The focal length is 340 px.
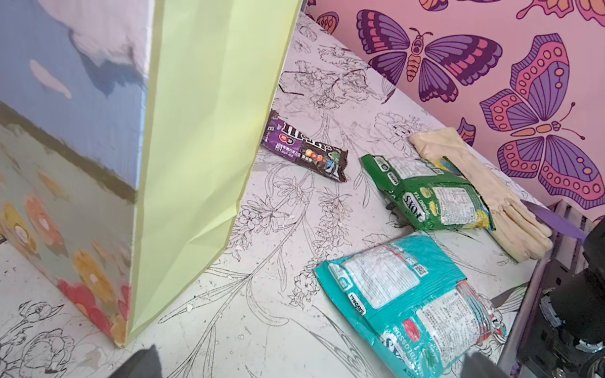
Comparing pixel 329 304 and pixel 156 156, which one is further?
pixel 329 304

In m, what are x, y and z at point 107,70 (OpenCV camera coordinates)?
(-0.067, -0.039, 0.118)

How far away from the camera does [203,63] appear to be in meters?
0.139

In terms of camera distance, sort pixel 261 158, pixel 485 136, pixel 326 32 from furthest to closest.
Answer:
pixel 326 32 > pixel 485 136 > pixel 261 158

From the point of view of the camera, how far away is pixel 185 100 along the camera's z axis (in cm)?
14.1

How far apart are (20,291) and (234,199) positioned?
0.521ft

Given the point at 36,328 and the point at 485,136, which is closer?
the point at 36,328

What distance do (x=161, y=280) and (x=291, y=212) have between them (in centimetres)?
17.7

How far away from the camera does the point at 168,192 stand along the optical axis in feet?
0.559

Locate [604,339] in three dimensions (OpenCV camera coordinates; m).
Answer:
(0.325, 0.151, 0.361)

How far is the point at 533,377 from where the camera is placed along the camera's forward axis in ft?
1.131

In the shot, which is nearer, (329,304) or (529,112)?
(329,304)

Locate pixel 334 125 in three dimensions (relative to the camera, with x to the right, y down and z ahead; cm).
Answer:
(5.0, -9.6, 53.4)

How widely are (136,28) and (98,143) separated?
0.055 meters

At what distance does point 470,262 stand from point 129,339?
38.1 cm

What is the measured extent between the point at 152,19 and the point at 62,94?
0.193 ft

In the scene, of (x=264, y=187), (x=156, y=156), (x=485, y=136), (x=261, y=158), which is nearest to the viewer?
(x=156, y=156)

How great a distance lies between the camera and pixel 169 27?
0.111 metres

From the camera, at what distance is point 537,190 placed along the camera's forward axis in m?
0.655

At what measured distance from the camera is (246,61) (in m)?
0.169

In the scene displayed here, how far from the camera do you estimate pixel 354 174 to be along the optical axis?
468 mm

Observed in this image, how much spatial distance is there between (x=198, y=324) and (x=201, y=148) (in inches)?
6.13

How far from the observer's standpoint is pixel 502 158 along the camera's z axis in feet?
2.229
